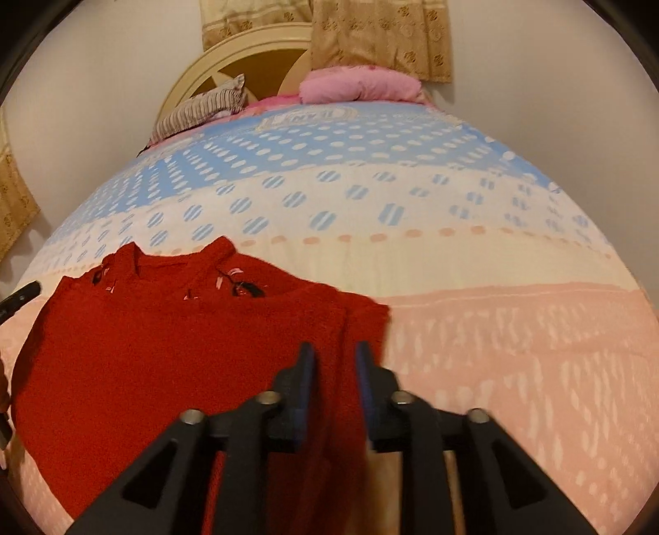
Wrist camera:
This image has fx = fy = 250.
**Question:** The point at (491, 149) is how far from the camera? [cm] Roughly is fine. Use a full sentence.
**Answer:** The point at (491, 149) appears at a camera distance of 40 centimetres.

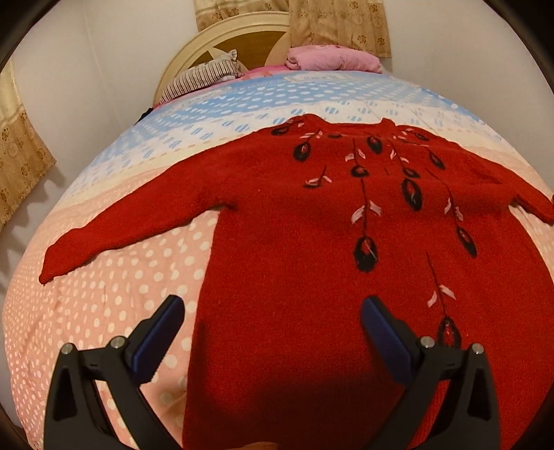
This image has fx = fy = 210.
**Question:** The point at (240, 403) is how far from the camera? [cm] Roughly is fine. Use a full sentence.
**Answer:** The point at (240, 403) appears at a camera distance of 9 centimetres.

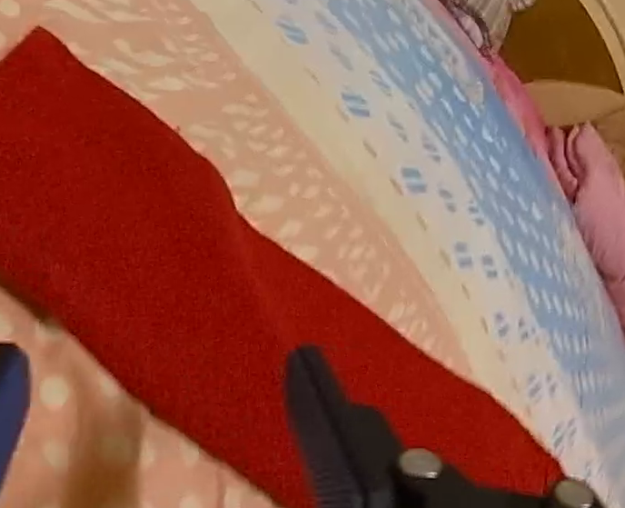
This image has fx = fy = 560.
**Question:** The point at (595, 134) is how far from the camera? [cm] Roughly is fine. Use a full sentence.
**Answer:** The point at (595, 134) appears at a camera distance of 158 centimetres.

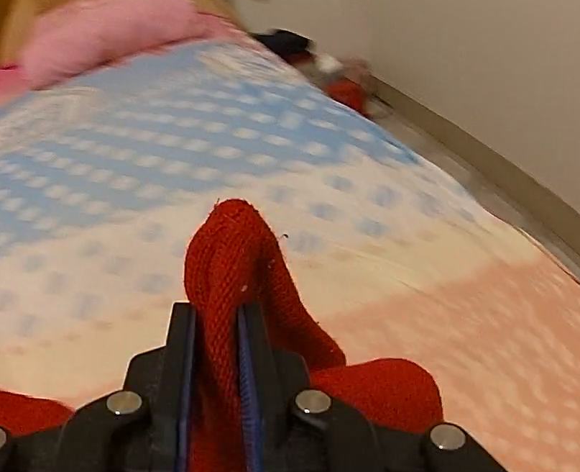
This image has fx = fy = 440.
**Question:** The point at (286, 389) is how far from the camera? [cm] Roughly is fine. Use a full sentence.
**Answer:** The point at (286, 389) appears at a camera distance of 8 centimetres.

